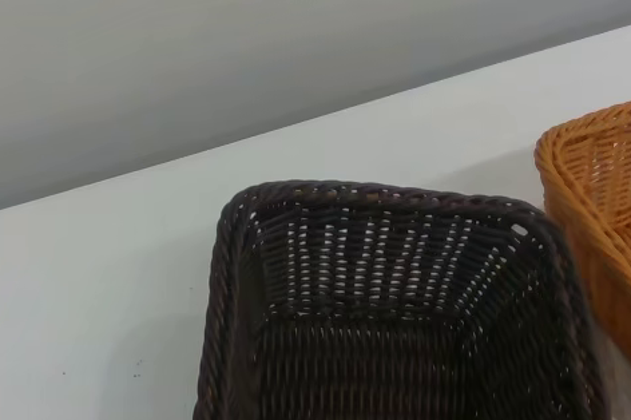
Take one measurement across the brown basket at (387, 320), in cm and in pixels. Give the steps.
Real span ≈ 20.3 cm
Edges: (194, 411), (607, 411)
Span in pixels = 607 − 194 = 413 px
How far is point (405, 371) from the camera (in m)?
0.52
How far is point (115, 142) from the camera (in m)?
0.67
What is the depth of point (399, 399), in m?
0.51
